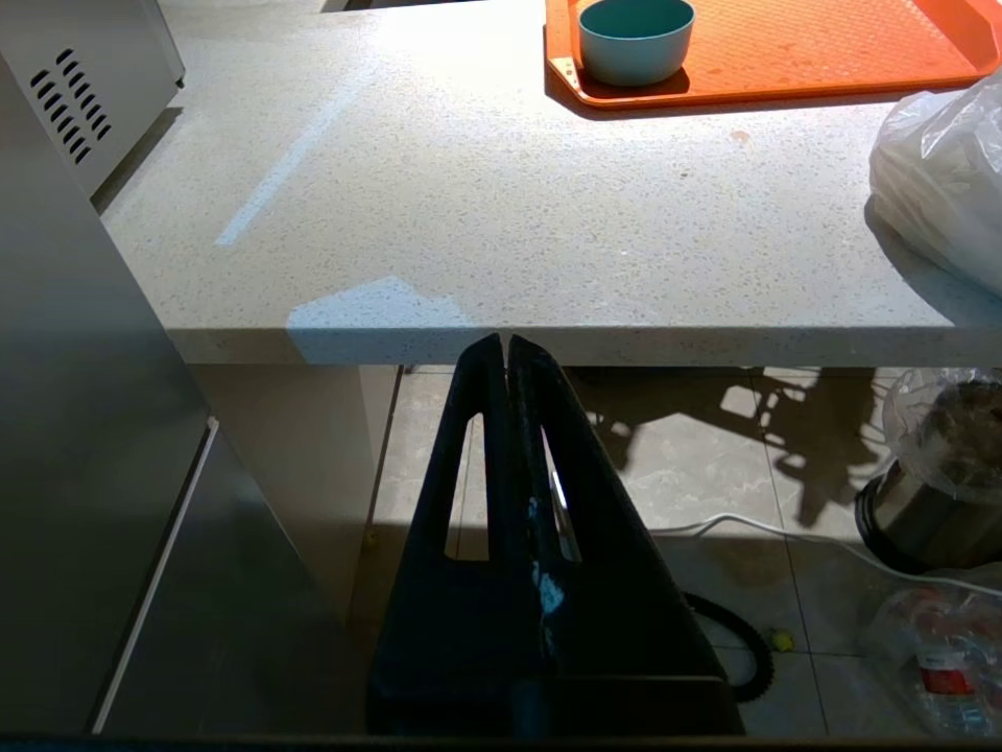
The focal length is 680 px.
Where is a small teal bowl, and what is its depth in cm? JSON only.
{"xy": [642, 48], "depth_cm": 61.7}
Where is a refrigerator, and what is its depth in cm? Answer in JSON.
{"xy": [44, 583], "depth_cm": 31.4}
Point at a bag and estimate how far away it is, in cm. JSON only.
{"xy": [995, 149], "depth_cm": 39.0}
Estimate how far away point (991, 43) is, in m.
0.602
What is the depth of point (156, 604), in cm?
40.9
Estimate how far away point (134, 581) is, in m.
0.387
